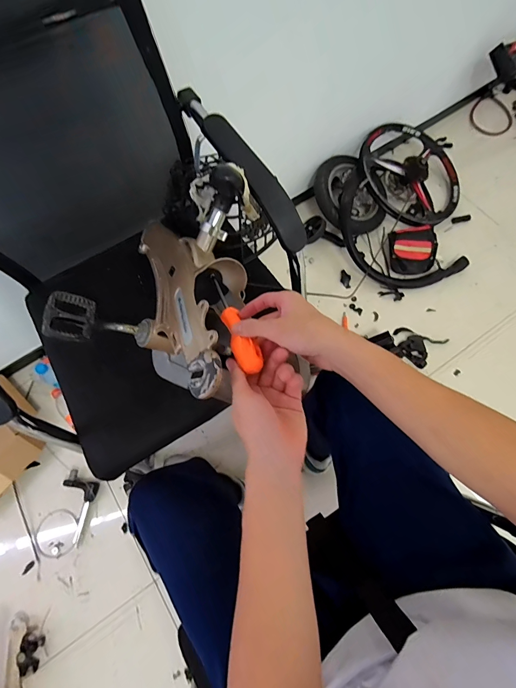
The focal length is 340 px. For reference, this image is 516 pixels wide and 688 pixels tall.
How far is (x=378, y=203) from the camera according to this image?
3.860ft

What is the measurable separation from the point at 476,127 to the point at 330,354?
1572 mm

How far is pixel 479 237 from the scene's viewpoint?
121.3 cm

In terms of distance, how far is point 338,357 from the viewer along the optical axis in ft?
1.139

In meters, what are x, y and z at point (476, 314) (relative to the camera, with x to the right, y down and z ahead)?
(0.740, -0.100, 1.142)

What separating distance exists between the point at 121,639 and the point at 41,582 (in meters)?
0.267

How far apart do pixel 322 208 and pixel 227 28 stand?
2.452 ft

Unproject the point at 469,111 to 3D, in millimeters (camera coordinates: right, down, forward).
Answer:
(859, -945, 1369)

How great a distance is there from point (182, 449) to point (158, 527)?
1.711 ft

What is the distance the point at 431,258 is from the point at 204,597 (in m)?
1.151

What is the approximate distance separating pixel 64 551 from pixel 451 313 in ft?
4.525

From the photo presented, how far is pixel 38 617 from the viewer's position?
889mm

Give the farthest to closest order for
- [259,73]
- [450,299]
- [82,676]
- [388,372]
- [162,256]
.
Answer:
[259,73] → [450,299] → [82,676] → [162,256] → [388,372]

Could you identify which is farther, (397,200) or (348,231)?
(397,200)

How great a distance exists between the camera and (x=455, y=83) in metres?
1.218

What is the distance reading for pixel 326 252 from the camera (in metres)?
1.228

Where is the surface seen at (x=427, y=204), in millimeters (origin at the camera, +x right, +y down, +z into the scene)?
(618, -508, 1230)

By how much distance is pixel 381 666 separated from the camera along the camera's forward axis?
14.49 inches

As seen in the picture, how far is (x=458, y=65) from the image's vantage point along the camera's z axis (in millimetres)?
1163

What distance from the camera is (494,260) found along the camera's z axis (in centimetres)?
118.3

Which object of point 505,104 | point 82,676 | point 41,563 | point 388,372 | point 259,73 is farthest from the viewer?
point 505,104

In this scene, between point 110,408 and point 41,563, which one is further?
point 41,563
